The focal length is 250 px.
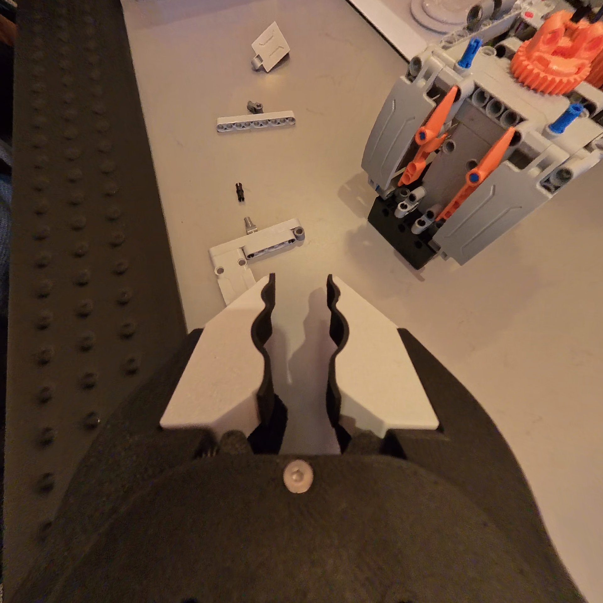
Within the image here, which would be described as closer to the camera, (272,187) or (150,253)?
(150,253)

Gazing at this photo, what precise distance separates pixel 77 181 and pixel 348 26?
322 millimetres

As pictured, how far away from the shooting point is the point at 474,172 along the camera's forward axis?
0.379 ft

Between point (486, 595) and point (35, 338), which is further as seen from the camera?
point (35, 338)

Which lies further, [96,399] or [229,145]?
[229,145]

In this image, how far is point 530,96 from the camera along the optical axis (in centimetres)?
10.7

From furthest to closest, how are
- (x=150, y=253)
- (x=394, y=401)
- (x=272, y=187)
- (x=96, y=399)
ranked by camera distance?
(x=272, y=187) > (x=150, y=253) > (x=96, y=399) > (x=394, y=401)

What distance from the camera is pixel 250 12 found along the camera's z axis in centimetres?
29.0

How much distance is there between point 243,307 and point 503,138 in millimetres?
127

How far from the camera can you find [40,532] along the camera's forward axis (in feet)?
0.39

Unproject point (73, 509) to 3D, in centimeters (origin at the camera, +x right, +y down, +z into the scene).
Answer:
(-4.3, 3.9, 4.8)

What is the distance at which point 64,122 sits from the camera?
0.667 ft

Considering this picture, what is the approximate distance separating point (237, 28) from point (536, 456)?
1.521ft

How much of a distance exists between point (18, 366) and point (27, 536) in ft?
0.28

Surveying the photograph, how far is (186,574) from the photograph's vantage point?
3.8 centimetres

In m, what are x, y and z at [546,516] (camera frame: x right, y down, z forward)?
(0.135, 0.119, 0.139)

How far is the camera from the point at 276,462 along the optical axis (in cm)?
5.1

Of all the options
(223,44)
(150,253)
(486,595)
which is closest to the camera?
(486,595)

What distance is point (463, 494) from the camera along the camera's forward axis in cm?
5.1

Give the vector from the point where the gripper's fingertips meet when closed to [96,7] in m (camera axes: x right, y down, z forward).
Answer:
(-0.207, -0.283, 0.103)

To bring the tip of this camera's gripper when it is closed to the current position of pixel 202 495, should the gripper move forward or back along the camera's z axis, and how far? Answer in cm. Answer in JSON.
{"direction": "back", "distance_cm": 10.6}

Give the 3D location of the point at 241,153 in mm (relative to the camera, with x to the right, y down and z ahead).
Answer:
(-53, -130, 223)

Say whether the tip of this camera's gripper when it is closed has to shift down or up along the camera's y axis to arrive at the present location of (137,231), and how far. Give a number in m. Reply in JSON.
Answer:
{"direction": "up", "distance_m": 0.034}

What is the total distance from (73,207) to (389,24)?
0.36 meters

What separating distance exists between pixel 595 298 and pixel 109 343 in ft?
1.07

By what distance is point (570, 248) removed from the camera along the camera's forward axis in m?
0.19

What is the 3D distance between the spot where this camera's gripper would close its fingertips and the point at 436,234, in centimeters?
8.3
